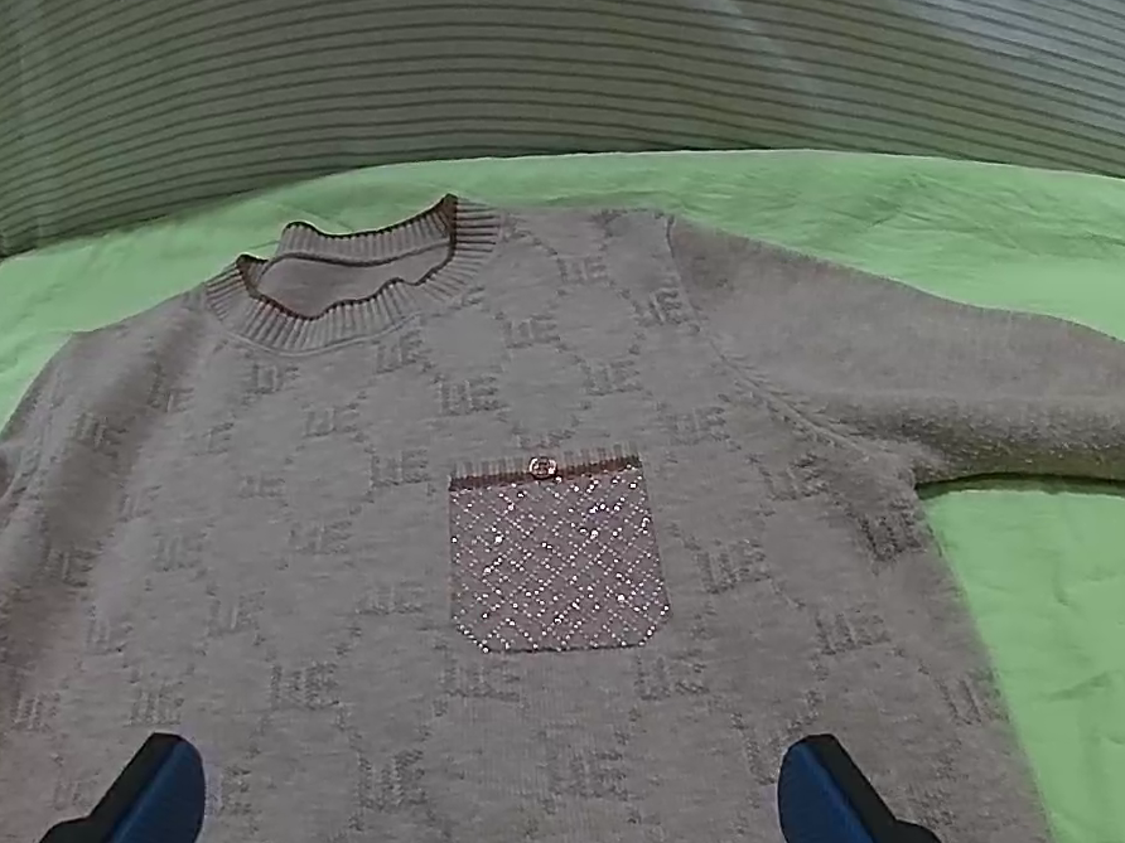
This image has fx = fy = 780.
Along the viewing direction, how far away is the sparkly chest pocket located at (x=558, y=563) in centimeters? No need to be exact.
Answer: 27 centimeters
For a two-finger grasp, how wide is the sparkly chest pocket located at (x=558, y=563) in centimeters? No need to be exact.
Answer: 7 centimeters
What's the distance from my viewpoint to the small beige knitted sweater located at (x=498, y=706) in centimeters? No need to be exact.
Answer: 24 centimeters
